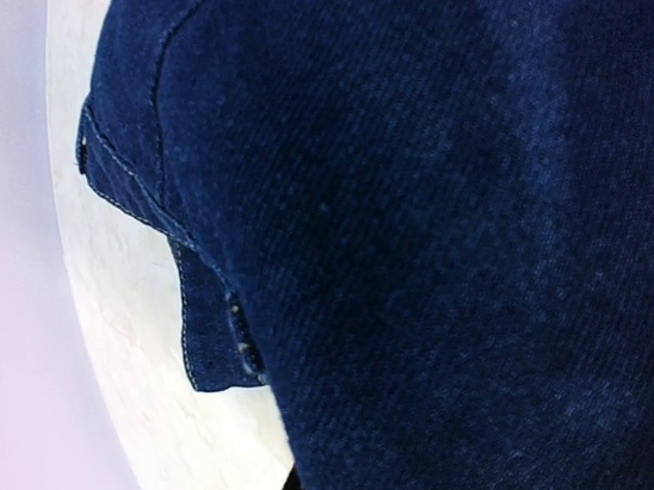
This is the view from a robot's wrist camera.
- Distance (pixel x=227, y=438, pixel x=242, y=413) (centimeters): 4
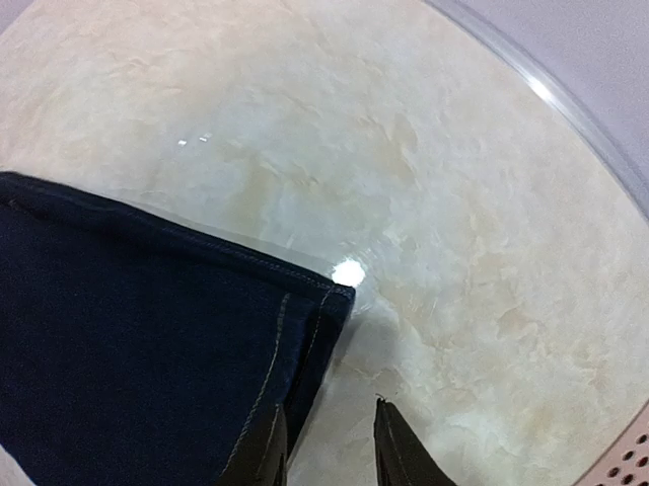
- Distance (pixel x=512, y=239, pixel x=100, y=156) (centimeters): 31
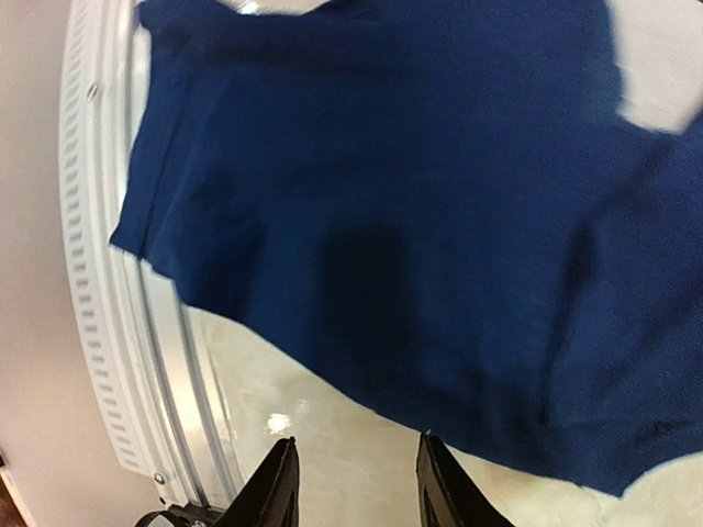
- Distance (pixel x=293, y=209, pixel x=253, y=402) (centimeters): 11
